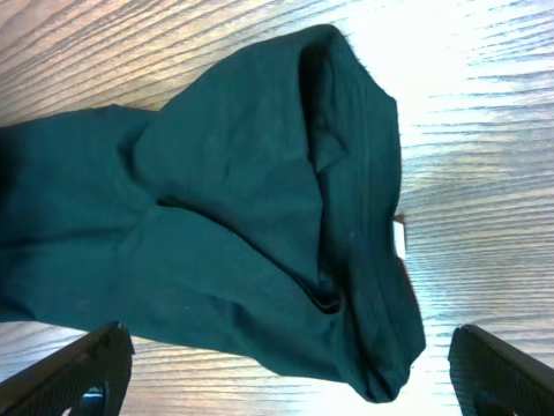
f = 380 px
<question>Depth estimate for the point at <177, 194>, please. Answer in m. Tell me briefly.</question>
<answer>The camera is separated from the point at <177, 194> by 0.297 m.</answer>
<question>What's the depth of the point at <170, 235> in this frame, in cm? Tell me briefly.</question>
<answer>The estimated depth of the point at <170, 235> from the camera is 30.3 cm.</answer>
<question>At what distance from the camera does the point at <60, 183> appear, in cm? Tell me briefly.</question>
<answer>The camera sees the point at <60, 183> at a depth of 33.9 cm.</answer>
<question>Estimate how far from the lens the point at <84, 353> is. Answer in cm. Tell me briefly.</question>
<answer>Measured from the camera, the point at <84, 353> is 7.6 cm away.</answer>
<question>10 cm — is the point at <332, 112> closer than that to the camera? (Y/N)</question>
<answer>N</answer>
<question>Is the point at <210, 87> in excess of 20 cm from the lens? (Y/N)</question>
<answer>Y</answer>
